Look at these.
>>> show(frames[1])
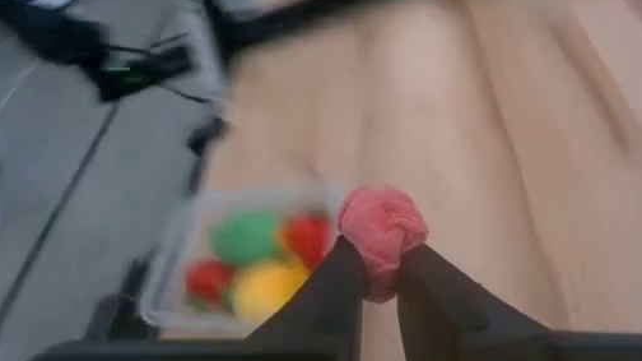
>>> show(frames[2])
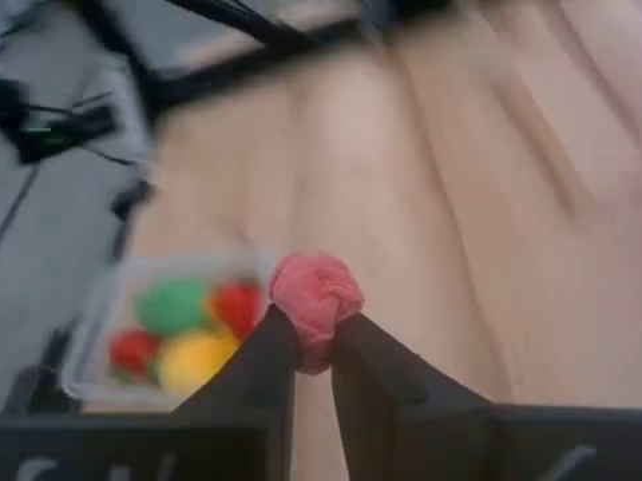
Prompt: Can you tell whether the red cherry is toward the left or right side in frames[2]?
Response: Left.

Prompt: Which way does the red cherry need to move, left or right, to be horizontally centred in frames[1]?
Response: Right.

